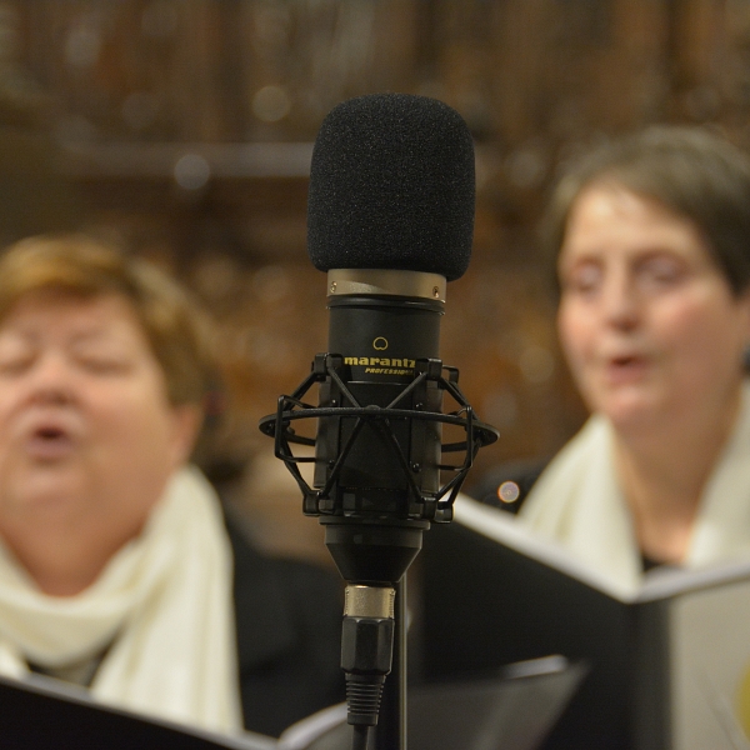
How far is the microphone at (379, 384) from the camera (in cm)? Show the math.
Opposite edges: (469, 133), (354, 740)
Physical size across the view ≈ 23.9 cm
Apparent size = √((469 − 354)² + (740 − 133)²) = 618 px
Focal length ≈ 6520 px
Distance from the camera = focal length × physical size / apparent size = 6520 × 23.9 / 618 = 252.1 cm
